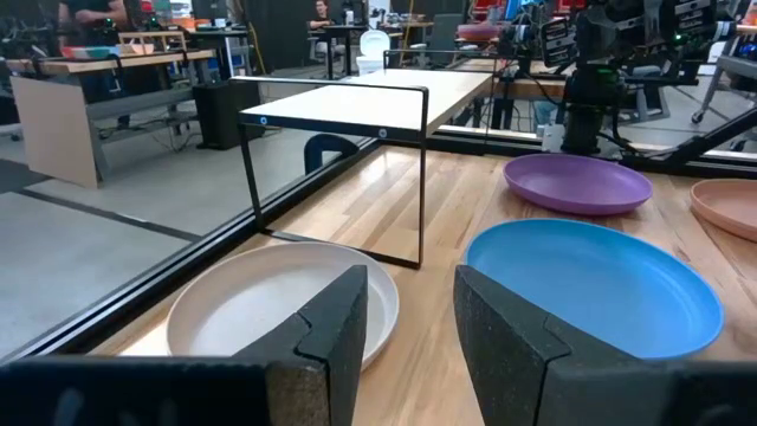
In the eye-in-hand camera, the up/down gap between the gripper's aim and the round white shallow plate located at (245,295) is fourteen centimetres down.
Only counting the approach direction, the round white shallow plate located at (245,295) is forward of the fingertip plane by twenty-one centimetres.
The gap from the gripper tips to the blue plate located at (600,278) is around thirty-three centimetres.
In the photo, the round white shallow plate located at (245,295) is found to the left of the gripper.
